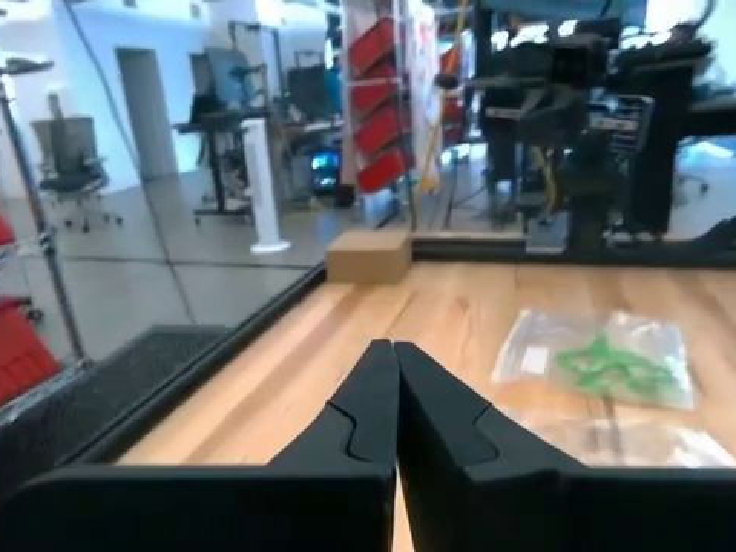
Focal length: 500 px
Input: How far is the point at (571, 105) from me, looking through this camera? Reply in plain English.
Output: Looks like 0.53 meters.
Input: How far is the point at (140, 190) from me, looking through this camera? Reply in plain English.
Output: Looks like 4.98 meters.
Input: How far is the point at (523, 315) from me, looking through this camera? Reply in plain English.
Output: Looks like 0.57 meters.
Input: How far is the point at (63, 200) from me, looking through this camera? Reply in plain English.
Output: Looks like 4.77 meters.
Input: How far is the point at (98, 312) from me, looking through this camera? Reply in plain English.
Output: Looks like 2.75 meters.
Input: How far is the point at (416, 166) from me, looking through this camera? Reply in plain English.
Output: Looks like 3.92 meters.
